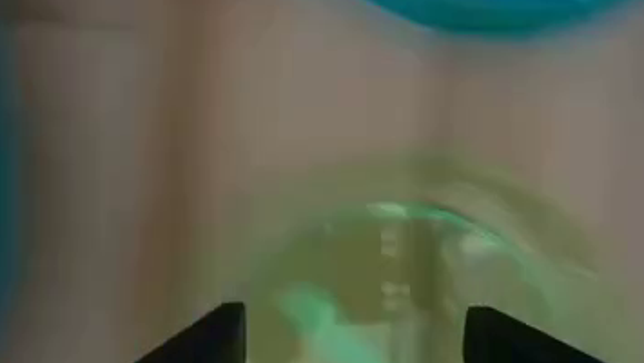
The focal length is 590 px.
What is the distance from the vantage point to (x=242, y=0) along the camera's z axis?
18.6 centimetres

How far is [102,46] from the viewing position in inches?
7.12

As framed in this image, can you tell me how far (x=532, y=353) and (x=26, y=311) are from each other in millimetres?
154

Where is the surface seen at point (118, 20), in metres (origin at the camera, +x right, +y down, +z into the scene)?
(-0.062, -0.048, 0.182)

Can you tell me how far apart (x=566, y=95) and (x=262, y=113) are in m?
0.099

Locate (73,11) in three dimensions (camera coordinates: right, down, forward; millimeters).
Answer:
(-75, -51, 180)

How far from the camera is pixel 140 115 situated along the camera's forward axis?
18.1 cm

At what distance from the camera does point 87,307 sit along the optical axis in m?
0.177

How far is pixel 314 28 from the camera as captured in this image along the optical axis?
188 mm

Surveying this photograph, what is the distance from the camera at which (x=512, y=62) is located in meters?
0.194

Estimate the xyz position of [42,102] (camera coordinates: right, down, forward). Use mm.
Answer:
(-84, -24, 178)

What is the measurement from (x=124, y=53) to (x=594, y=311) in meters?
0.172

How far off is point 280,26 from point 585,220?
117mm

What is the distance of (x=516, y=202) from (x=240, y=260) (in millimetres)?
91

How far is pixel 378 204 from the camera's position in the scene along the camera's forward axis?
18.8cm

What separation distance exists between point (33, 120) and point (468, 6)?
138 millimetres

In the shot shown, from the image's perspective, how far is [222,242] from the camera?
0.599ft

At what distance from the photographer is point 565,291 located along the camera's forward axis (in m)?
0.193
